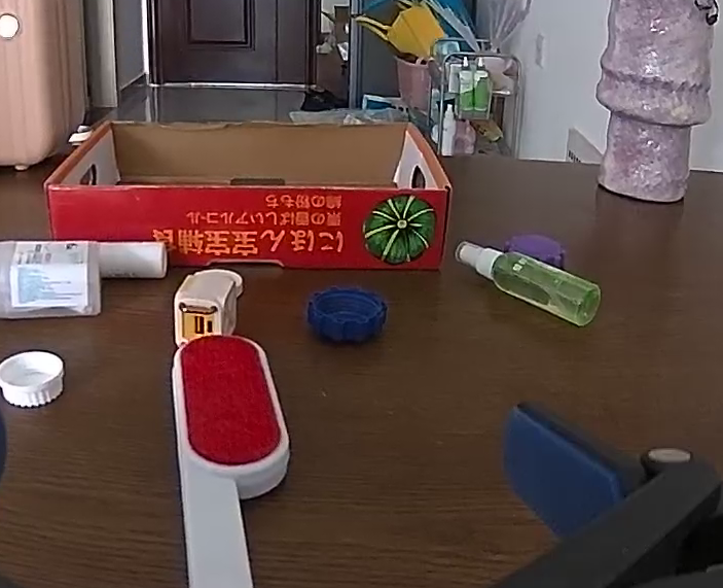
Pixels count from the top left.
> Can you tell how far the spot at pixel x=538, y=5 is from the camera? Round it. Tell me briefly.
Approximately 2.13 m.
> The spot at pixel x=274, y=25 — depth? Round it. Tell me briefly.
Roughly 4.91 m from the viewpoint.
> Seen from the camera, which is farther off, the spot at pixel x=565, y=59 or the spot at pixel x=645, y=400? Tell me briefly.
Looks like the spot at pixel x=565, y=59.
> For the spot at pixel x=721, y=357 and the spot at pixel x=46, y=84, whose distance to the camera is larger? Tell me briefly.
I think the spot at pixel x=46, y=84.
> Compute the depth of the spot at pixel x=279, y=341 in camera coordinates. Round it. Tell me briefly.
0.52 m.
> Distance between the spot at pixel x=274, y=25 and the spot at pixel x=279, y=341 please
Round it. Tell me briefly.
About 4.79 m apart.
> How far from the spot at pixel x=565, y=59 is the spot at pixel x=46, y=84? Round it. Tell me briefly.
Around 1.47 m, point to point.
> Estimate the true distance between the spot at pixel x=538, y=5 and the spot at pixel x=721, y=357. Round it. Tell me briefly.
roughly 1.85 m
